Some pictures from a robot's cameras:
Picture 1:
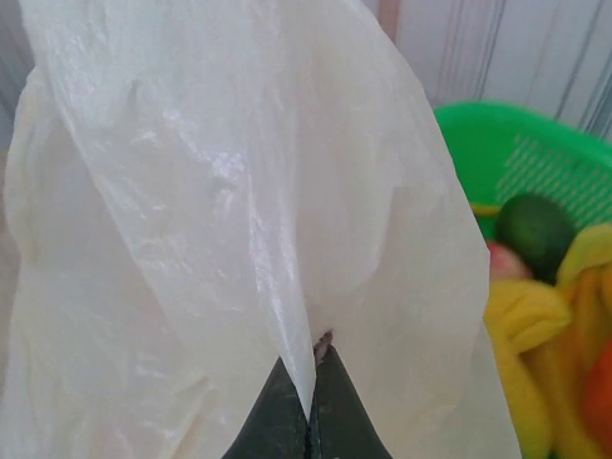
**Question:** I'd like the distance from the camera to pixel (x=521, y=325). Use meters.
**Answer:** approx. 0.299 m

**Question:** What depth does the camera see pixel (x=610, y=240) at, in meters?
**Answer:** approx. 0.303 m

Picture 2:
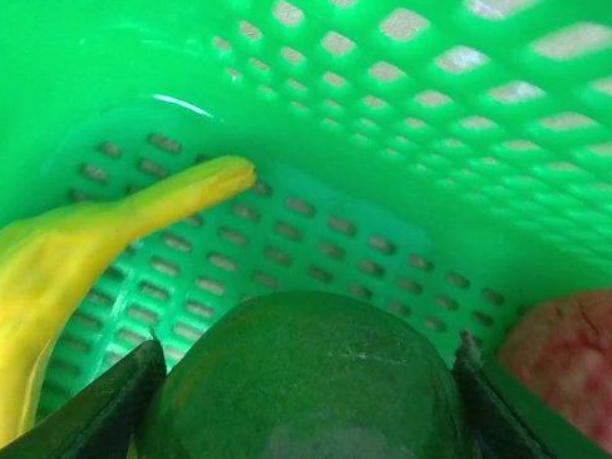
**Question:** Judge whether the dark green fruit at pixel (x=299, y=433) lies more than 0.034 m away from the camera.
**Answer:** yes

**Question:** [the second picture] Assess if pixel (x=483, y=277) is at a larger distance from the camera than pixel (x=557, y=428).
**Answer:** yes

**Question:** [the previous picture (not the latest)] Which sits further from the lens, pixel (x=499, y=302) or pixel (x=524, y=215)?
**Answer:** pixel (x=524, y=215)

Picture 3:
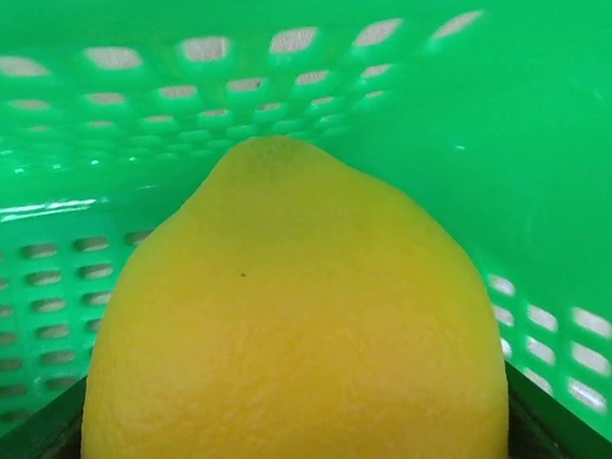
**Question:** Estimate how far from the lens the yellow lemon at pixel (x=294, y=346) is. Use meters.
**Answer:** approx. 0.068 m

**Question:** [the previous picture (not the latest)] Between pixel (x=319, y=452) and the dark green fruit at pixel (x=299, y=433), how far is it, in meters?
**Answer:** approx. 0.004 m

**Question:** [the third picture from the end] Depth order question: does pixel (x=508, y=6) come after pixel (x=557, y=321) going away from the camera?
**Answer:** yes

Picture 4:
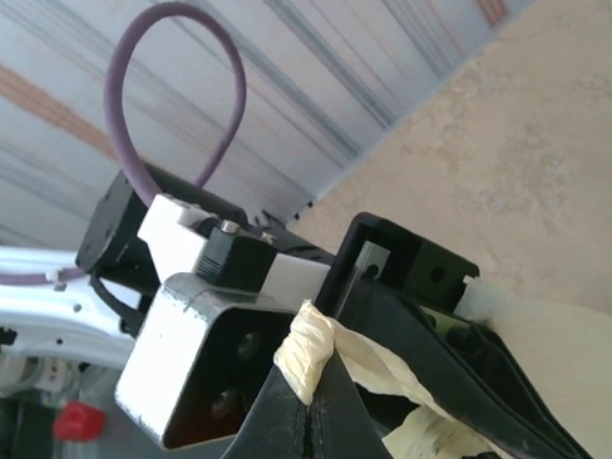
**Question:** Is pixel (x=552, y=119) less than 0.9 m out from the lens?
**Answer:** yes

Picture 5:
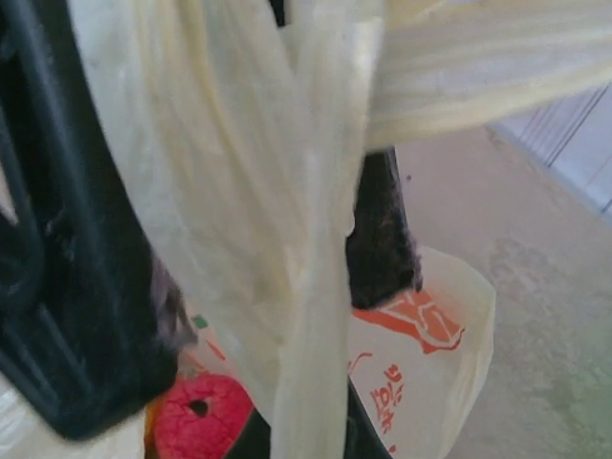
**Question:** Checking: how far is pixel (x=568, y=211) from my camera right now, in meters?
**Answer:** approx. 0.574 m

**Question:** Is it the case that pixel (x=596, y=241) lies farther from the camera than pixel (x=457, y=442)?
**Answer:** yes

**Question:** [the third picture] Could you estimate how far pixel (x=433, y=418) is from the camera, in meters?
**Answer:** approx. 0.069 m

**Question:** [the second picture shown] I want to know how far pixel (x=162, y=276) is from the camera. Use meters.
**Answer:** approx. 0.119 m

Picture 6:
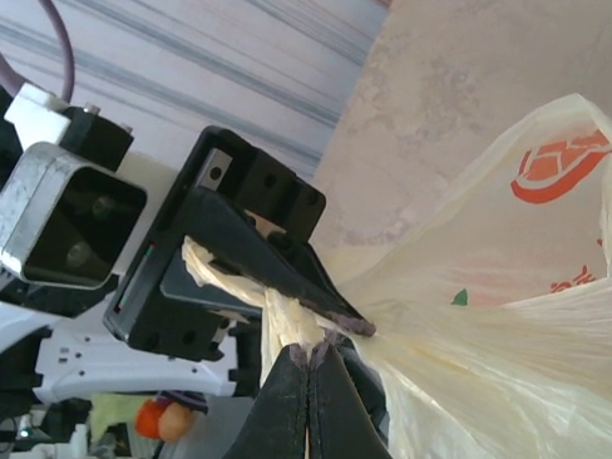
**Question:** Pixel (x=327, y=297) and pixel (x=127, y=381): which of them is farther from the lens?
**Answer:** pixel (x=127, y=381)

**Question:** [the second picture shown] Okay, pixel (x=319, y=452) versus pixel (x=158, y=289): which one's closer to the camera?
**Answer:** pixel (x=319, y=452)

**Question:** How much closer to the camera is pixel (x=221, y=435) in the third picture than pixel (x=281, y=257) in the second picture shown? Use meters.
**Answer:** 0.059 m

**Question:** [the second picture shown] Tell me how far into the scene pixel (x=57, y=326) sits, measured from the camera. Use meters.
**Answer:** approx. 0.095 m

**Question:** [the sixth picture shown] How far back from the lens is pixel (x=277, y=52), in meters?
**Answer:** approx. 0.774 m

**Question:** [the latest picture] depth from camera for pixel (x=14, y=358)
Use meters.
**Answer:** approx. 0.455 m

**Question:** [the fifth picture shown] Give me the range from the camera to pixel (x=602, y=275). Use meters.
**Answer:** approx. 0.515 m

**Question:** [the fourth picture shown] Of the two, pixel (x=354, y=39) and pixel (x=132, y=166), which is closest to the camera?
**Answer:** pixel (x=132, y=166)

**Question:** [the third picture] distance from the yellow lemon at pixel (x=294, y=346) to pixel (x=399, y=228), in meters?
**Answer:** approx. 0.025 m

